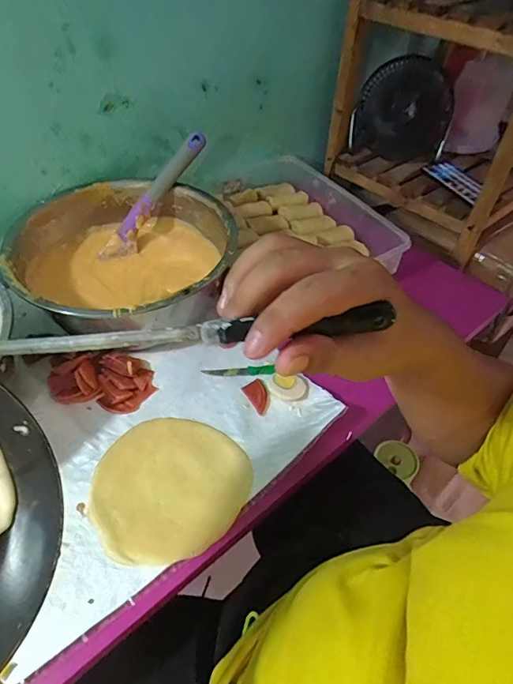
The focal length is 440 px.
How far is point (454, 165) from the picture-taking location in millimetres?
894

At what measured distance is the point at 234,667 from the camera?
1.353 ft

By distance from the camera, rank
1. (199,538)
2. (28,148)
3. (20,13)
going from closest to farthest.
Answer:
1. (199,538)
2. (20,13)
3. (28,148)

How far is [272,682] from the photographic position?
323mm

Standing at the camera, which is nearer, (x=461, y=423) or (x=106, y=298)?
(x=461, y=423)

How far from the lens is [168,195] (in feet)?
2.435

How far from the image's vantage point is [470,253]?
870 millimetres

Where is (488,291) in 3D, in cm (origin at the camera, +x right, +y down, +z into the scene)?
(40.6, -8.9, 77.4)

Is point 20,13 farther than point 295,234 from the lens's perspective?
No

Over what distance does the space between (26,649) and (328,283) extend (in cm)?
41.5

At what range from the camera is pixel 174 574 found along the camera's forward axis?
438 mm

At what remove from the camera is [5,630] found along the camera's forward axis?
9.83 inches

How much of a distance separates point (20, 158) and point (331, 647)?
67.9 cm

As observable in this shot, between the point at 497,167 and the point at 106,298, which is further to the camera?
the point at 497,167

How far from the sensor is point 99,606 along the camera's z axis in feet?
1.364

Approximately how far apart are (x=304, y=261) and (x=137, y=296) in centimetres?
43.7

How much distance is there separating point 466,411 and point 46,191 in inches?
25.30

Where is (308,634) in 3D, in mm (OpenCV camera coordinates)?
(39, 215, 326)

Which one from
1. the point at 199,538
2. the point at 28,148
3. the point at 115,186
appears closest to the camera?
the point at 199,538

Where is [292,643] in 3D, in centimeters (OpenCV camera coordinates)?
(2.7, 22.6, 33.2)

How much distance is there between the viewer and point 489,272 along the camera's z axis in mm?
829

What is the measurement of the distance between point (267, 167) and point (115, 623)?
2.642 feet

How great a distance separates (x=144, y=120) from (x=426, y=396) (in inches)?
24.58
